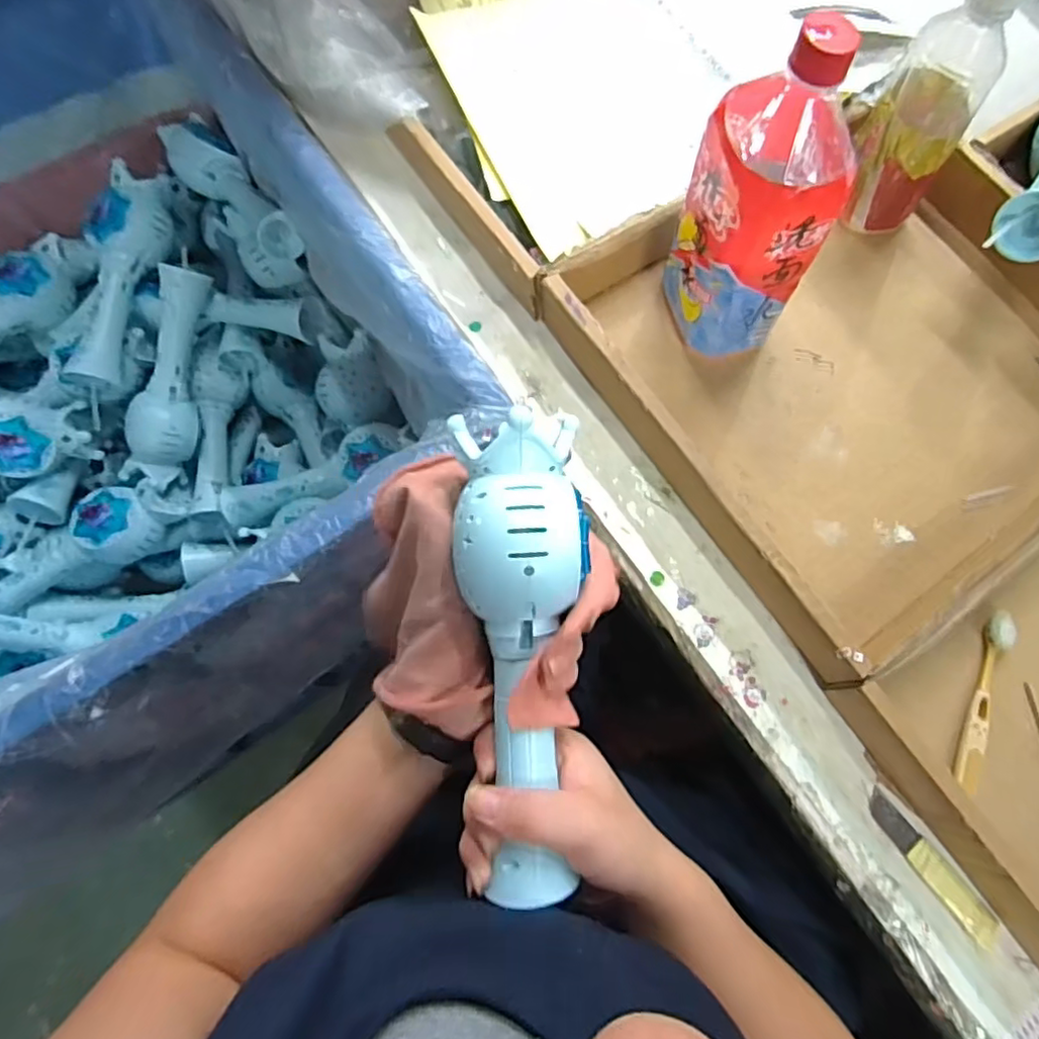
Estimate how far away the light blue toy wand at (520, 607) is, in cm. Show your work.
Edge pixels: (517, 404), (536, 908)
Actual span parallel to the image plane ≈ 24.3 cm
Span in the image = √((536 − 517)² + (908 − 404)²) = 504 px
Focal length ≈ 640 px
Distance from the camera = focal length × actual span ÷ span in the image = 640 × 24.3 ÷ 504 = 30.9 cm
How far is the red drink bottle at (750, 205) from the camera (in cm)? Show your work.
Edge pixels: (827, 10), (711, 358)
Actual span parallel to the image plane ≈ 23.8 cm
Span in the image = √((827 − 711)² + (358 − 10)²) = 367 px
Distance from the camera = focal length × actual span ÷ span in the image = 640 × 23.8 ÷ 367 = 41.5 cm
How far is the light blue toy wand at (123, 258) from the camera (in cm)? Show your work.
Edge pixels: (157, 176), (82, 390)
Actual span parallel to the image plane ≈ 23.9 cm
Span in the image = √((157 − 82)² + (390 − 176)²) = 227 px
Distance from the camera = focal length × actual span ÷ span in the image = 640 × 23.9 ÷ 227 = 67.4 cm
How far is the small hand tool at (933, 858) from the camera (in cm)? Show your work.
Edge pixels: (871, 793), (995, 943)
Actual span parallel to the image plane ≈ 12.6 cm
Span in the image = √((995 − 871)² + (943 − 793)²) = 195 px
Distance from the camera = focal length × actual span ÷ span in the image = 640 × 12.6 ÷ 195 = 41.4 cm
